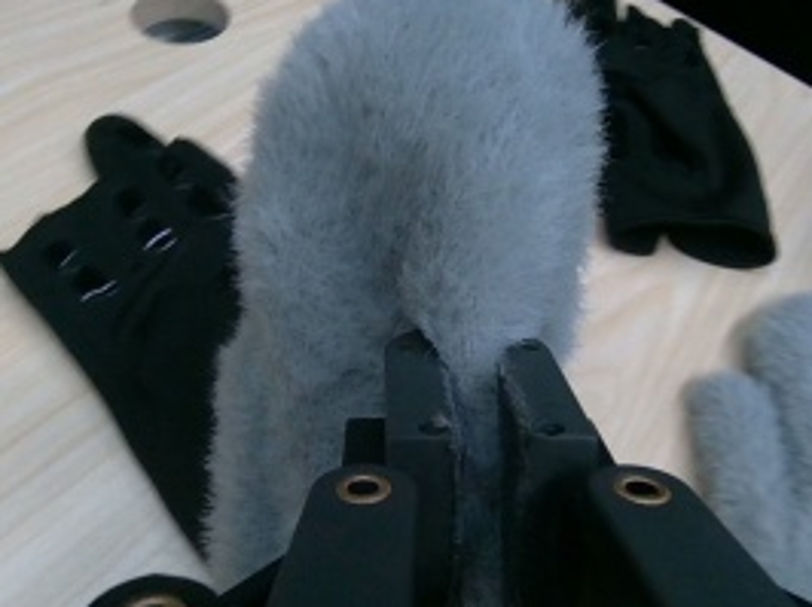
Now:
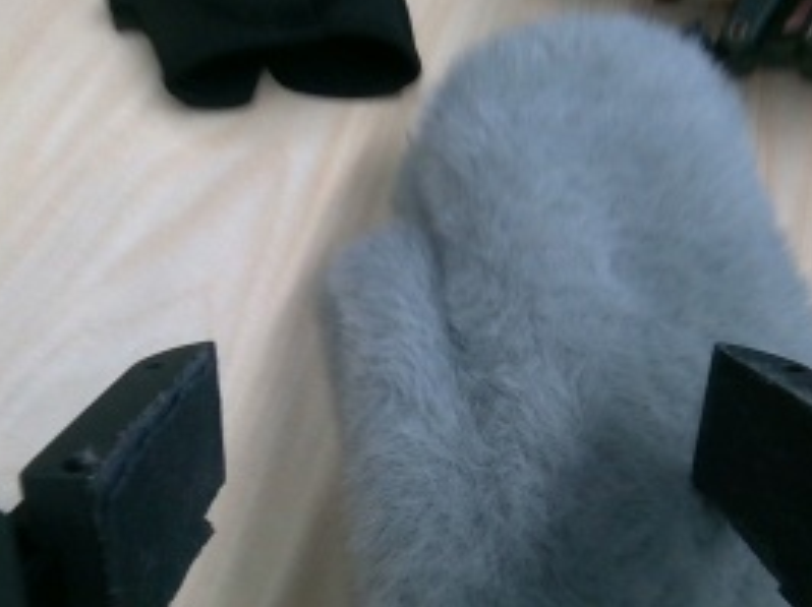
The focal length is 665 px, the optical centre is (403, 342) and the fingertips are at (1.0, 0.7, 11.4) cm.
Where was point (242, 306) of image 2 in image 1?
[639, 387]
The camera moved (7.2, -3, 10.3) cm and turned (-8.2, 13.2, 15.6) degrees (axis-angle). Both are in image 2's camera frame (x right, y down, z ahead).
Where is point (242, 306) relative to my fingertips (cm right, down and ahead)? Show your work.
Match in image 1: (639, 387)
Lens distortion: small
Without the rotation = (639, 387) rotated by (8.2, -13.2, -15.6) degrees = (470, 251)
Disparity in x = 470 - 242 = 228 px
Pixels from centre = 470 - 403 = 67 px
Depth = (focal length * move right - pixels from centre * move ahead) / disparity = (665 * 7.2 - 67 * 10.3) / 228 = (4788 - 690.1) / 228 = 4097.9 / 228 = 18.0 cm
Right of the camera = (x - centre x) * depth / focal length = (242 - 403) * 18.0 / 665 = -4.4 cm
Down from the camera = (y - centre y) * depth / focal length = (306 - 342) * 18.0 / 665 = -1.0 cm
From the fingertips = (right, down, depth) - fingertips = (-4.4, -1.0, 18.0) - (1.0, 0.7, 11.4) = (-5.4, -1.7, 6.6) cm
Between the fingers? no
